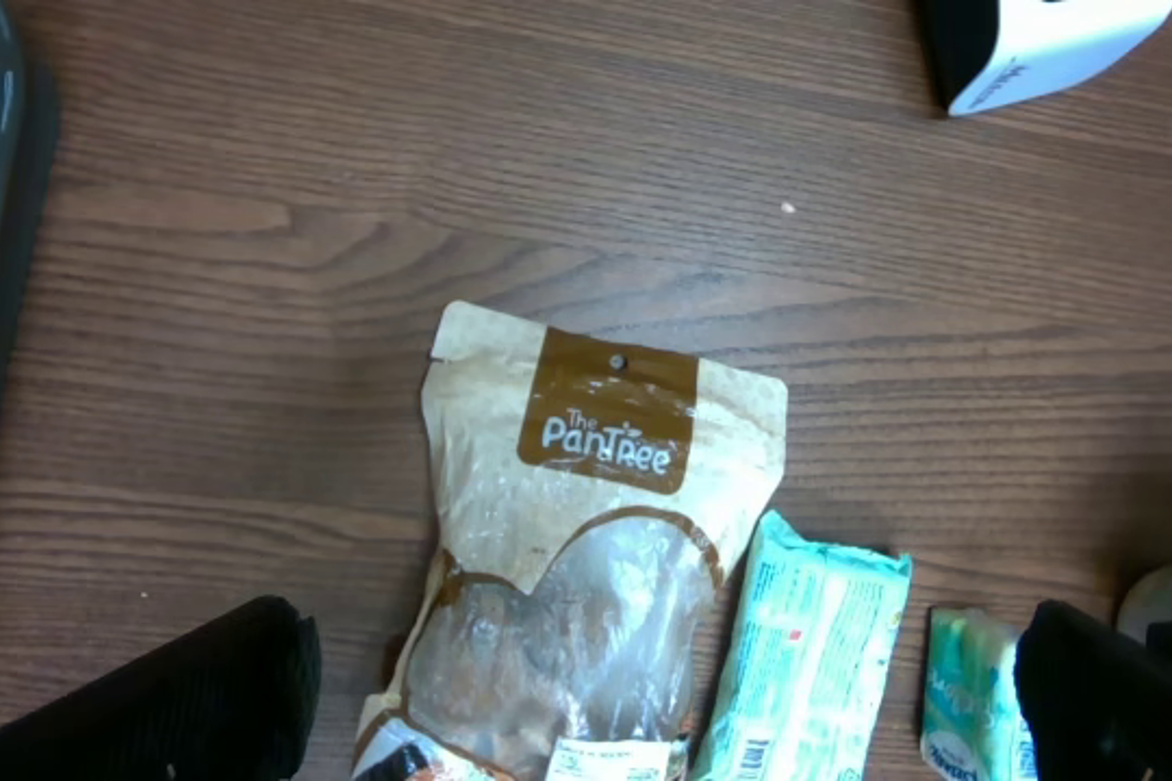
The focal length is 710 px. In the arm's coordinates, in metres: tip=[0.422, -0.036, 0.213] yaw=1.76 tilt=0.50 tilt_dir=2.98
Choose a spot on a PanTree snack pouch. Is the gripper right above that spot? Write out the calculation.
PanTree snack pouch: at (610, 443)
Going straight down, the gripper lands at: (554, 481)
Offset right in the image ~ 0.023 m
Offset up in the image ~ 0.015 m
Image right, in the arm's axes = (cos(yaw), sin(yaw)) = (cos(1.76), sin(1.76)) = (-0.188, 0.982)
Image up, in the arm's axes = (-sin(yaw), cos(yaw)) = (-0.982, -0.188)
Move = offset right * image right + offset up * image up = 0.023 * (-0.188, 0.982) + 0.015 * (-0.982, -0.188) = (-0.019, 0.020) m
Target = tip + move = (0.422, -0.036) + (-0.019, 0.020) = (0.403, -0.016) m
Distance to move = sqrt((-0.019)**2 + 0.020**2) = 0.028 m
Lined up (within 0.02 m)? 0.028 >= 0.02, so no
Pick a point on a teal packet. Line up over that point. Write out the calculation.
Teal packet: at (823, 599)
Going straight down, the gripper lands at: (554, 481)
Offset right in the image ~ 0.116 m
Offset up in the image ~ -0.053 m
Image right, in the arm's axes = (cos(yaw), sin(yaw)) = (cos(1.76), sin(1.76)) = (-0.188, 0.982)
Image up, in the arm's axes = (-sin(yaw), cos(yaw)) = (-0.982, -0.188)
Move = offset right * image right + offset up * image up = 0.116 * (-0.188, 0.982) + (-0.053) * (-0.982, -0.188) = (0.030, 0.124) m
Target = tip + move = (0.422, -0.036) + (0.030, 0.124) = (0.452, 0.088) m
Distance to move = sqrt(0.030**2 + 0.124**2) = 0.128 m
Lined up already (within 0.02 m)? 0.128 >= 0.02, so no
